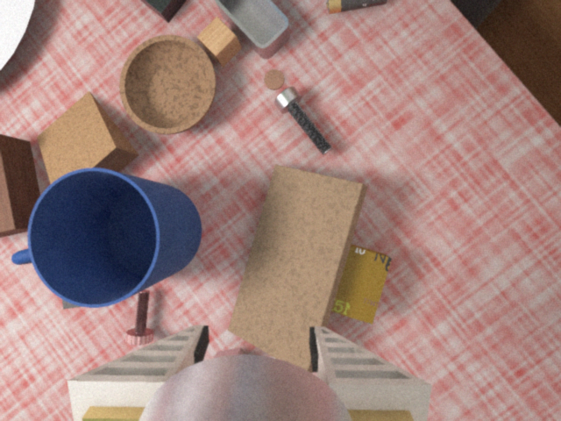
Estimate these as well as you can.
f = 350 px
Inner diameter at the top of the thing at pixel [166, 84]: 0.076 m
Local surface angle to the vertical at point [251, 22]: 90°
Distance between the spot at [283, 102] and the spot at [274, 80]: 0.034 m
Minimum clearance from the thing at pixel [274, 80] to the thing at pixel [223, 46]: 0.033 m
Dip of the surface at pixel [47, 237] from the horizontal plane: 89°
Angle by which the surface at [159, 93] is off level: 0°
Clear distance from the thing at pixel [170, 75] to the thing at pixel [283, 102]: 0.051 m
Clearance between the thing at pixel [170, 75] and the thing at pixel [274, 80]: 0.044 m
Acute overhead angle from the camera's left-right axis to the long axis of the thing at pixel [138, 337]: 84°
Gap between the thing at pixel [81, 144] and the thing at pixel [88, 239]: 0.020 m
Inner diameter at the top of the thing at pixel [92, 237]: 0.089 m
